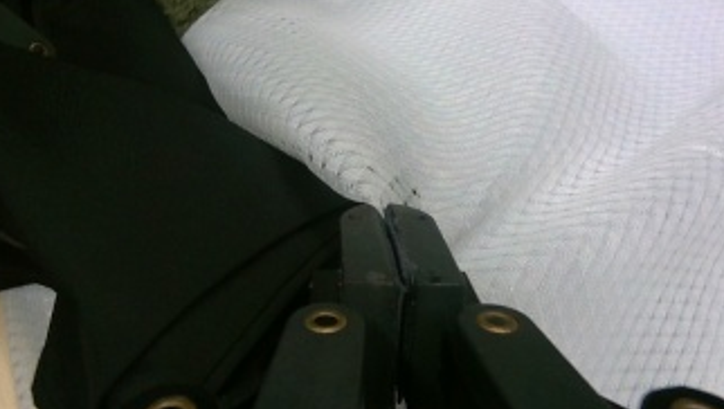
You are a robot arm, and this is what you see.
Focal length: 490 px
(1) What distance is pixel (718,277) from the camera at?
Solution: I'd say 22.7 centimetres.
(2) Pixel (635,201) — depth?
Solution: 23.9 centimetres from the camera.
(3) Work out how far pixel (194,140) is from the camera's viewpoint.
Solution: Around 14.0 centimetres.
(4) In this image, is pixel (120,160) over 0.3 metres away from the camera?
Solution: no
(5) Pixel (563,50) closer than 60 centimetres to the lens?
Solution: yes
